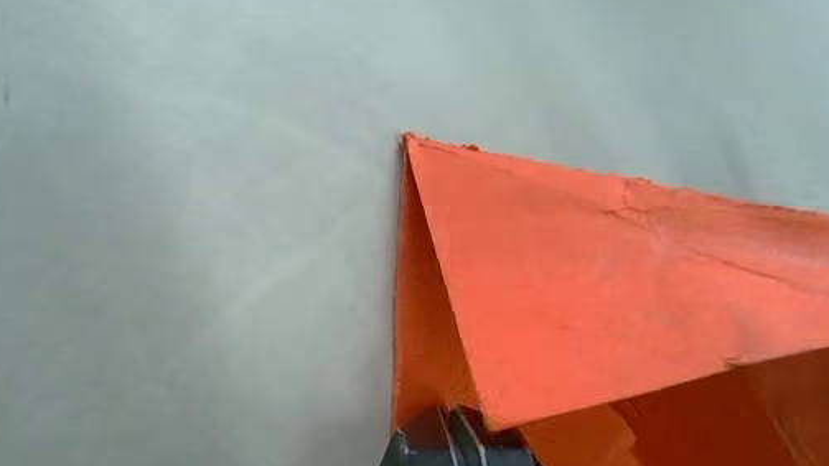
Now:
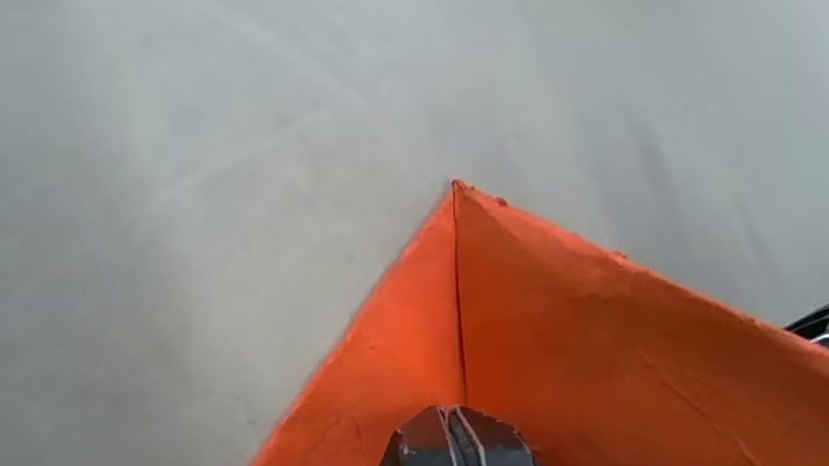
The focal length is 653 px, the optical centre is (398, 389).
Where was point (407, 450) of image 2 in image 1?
on the gripper
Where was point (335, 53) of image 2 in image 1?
[376, 136]
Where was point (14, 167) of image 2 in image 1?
[63, 318]
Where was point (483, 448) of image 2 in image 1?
on the gripper
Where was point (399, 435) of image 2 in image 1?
on the gripper
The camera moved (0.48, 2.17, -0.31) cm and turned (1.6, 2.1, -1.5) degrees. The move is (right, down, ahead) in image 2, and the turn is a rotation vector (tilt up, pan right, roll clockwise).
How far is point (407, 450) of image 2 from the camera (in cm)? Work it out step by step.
Match in image 1: it moves with the camera, so can't triangulate
Depth by eye ~ 8.0 cm
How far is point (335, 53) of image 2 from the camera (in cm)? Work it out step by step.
Match in image 1: (376, 136)
Lens distortion: small
With the camera's turn undone = (376, 136) rotated by (-1.6, -2.1, 1.5) degrees = (359, 156)
Disparity in y = 156 - 53 = 103 px
Pixels from centre = 156 - 389 = -233 px
Depth = (focal length * move down - pixels from centre * move ahead) / disparity = (653 * 2.17 - (-233) * (-0.31)) / 103 = (1417.01 - 72.23) / 103 = 1344.78 / 103 = 13.1 cm
